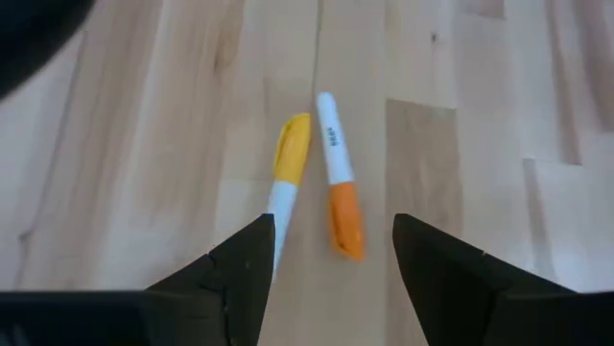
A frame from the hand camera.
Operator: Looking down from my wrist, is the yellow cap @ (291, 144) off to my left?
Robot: Yes.
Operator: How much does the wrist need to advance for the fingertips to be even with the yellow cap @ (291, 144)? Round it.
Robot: 0.05 m.
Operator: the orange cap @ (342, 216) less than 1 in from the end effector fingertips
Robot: No.
